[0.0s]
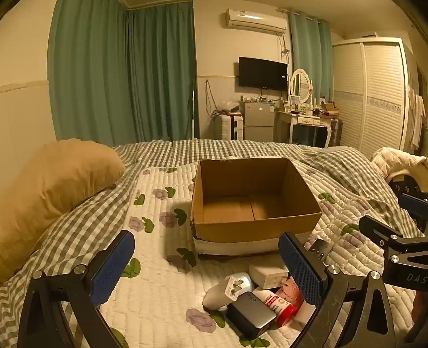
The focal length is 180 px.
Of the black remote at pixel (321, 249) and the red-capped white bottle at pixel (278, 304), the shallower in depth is the red-capped white bottle.
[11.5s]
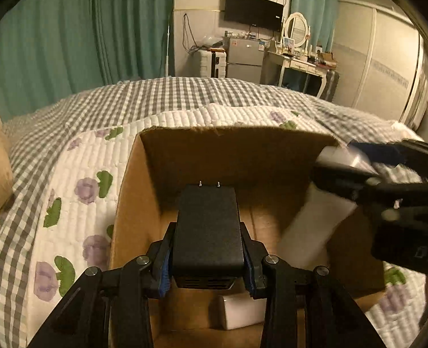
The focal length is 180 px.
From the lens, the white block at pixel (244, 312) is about 132 mm away.
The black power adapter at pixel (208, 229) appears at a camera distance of 93 mm.
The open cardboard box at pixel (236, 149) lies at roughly 178 mm from the camera.
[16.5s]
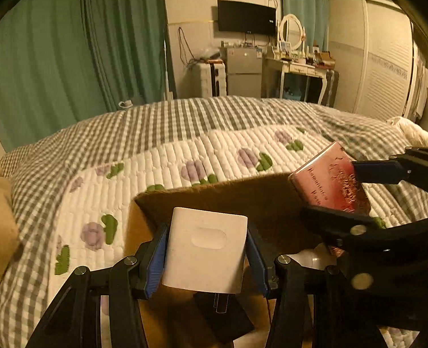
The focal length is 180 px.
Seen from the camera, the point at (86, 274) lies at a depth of 55 mm.
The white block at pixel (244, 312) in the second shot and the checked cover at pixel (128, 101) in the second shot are 467 mm apart.
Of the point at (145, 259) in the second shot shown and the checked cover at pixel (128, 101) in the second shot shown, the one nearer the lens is the point at (145, 259) in the second shot shown.
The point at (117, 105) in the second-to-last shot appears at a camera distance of 358 mm.
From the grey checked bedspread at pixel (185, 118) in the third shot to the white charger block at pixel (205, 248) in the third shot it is 358 mm.
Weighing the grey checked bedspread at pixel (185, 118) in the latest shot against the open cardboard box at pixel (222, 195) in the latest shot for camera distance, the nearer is the open cardboard box.
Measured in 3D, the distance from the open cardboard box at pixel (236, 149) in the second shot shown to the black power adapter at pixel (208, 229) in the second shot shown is 105 mm.
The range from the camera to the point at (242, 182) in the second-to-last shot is 225 mm.
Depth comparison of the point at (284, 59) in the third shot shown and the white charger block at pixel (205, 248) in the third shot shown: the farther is the point at (284, 59) in the third shot shown.
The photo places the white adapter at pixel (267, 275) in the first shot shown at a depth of 231 mm.
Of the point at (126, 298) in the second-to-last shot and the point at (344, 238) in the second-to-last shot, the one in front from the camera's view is the point at (126, 298) in the second-to-last shot.
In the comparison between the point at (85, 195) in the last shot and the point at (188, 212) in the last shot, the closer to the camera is the point at (188, 212) in the last shot.
